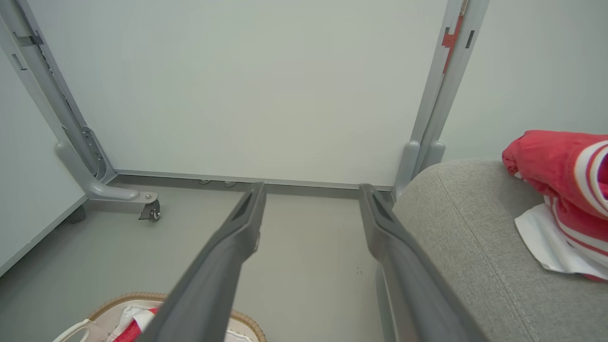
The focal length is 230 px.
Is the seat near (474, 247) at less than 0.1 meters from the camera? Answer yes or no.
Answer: no
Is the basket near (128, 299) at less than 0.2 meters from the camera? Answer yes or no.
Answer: no
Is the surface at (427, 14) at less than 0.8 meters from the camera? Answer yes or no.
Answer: yes
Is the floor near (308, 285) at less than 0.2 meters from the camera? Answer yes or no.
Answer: no
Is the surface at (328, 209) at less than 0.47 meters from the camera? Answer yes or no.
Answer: no
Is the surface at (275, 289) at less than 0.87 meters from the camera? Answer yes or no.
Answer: yes
